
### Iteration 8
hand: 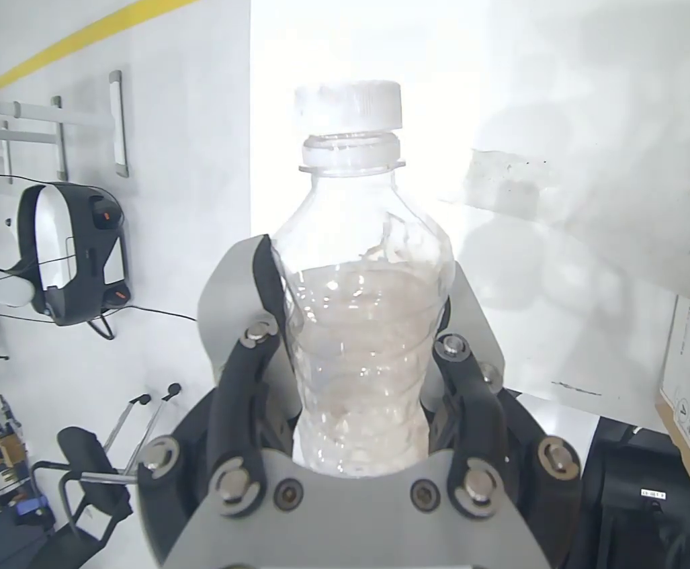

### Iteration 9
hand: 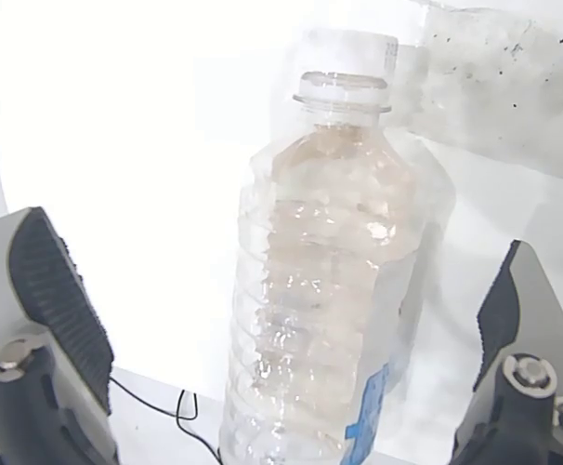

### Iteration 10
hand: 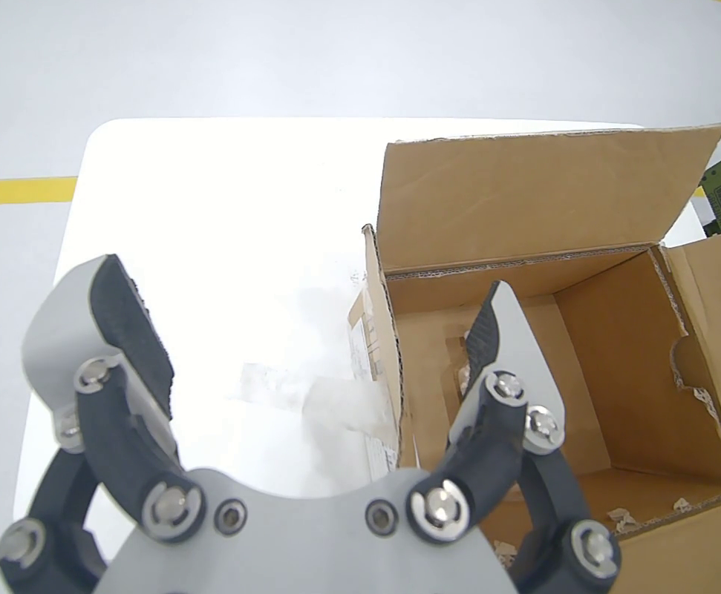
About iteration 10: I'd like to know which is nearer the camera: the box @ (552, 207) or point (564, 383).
box @ (552, 207)

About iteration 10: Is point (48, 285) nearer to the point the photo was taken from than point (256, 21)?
Yes.

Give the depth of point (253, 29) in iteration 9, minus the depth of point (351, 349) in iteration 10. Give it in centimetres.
-28

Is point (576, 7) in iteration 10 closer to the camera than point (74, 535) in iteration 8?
No.

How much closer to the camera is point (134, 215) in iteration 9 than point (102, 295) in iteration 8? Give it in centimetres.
140

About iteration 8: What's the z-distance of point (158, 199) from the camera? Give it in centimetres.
146

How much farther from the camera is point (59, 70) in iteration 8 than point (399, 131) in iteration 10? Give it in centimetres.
111

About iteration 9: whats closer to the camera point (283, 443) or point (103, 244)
point (283, 443)

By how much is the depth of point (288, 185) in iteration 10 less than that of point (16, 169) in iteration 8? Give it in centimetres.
170

